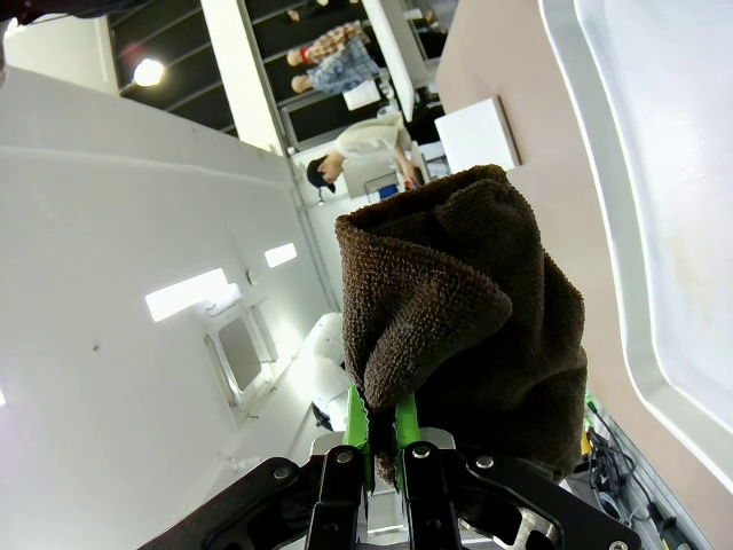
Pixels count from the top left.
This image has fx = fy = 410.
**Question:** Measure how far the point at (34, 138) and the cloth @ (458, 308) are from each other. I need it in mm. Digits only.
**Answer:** 2472

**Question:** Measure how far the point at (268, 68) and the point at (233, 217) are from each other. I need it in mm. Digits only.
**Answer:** 2728

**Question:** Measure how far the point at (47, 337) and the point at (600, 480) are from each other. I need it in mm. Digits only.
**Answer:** 2174

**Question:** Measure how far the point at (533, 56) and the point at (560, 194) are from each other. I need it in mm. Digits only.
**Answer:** 163

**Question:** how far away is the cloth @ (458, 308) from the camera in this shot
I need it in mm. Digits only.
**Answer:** 123

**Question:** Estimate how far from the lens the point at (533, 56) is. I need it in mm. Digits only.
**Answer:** 371

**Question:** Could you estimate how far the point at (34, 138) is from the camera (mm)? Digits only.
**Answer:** 1628

